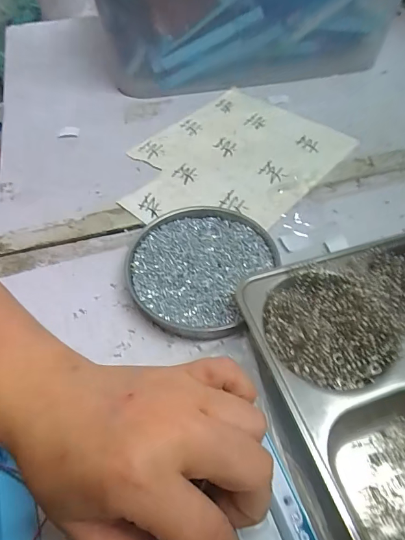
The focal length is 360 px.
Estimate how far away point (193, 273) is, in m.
0.327
